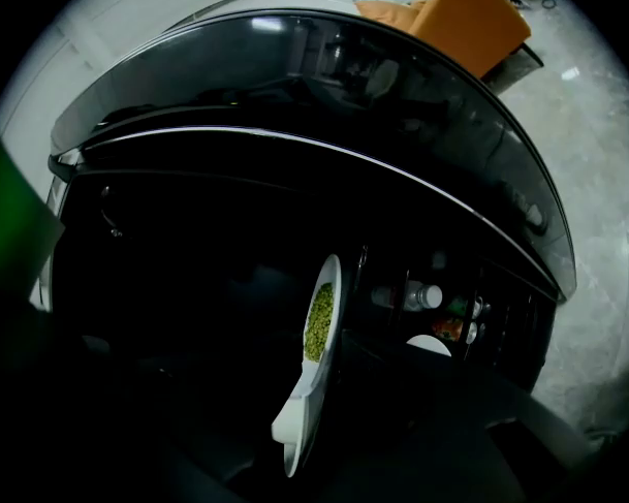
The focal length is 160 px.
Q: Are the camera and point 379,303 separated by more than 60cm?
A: nope
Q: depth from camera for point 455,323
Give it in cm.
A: approximately 28.0cm
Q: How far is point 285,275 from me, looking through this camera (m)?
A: approximately 0.364m
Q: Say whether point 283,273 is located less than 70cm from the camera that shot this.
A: yep
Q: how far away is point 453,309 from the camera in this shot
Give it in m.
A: approximately 0.301m
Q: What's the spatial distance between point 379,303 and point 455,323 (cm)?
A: approximately 21.1cm
